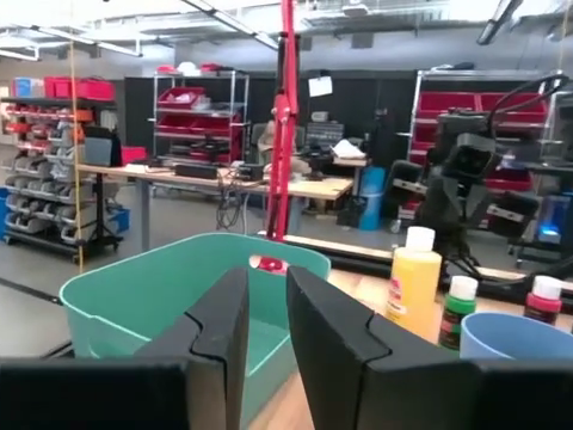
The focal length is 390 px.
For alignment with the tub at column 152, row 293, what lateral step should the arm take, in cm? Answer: 10.9 centimetres to the left
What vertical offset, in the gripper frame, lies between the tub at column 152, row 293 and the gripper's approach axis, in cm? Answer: 18.7 centimetres down
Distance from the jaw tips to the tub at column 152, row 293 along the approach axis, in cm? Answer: approx. 30.9 centimetres
